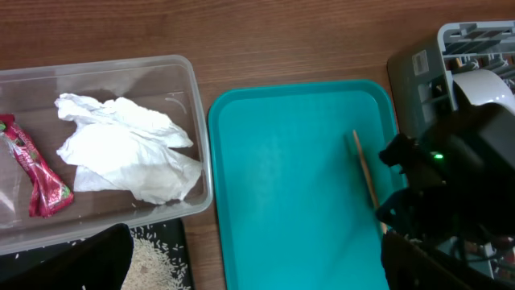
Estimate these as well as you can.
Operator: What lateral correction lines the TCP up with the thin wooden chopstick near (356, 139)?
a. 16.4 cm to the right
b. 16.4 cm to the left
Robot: a
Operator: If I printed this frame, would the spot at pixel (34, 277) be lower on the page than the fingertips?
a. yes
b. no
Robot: a
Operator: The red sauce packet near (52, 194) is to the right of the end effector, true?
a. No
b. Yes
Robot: a
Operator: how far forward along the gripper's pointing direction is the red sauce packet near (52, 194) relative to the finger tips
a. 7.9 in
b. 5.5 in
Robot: a
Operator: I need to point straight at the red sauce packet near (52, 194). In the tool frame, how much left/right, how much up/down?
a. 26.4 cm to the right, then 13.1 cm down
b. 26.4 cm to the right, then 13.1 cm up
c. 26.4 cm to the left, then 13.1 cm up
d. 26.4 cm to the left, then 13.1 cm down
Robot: d
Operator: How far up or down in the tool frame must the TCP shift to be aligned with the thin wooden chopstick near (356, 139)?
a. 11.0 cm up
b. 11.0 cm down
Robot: b
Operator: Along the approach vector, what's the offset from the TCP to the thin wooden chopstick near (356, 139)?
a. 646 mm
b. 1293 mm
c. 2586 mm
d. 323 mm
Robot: d
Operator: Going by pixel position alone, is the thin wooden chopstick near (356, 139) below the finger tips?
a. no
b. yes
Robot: a
